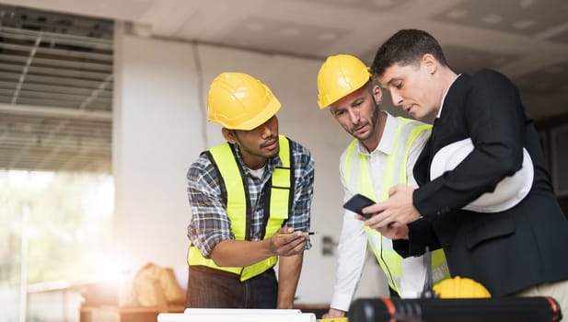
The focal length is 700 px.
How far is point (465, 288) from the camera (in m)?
1.415
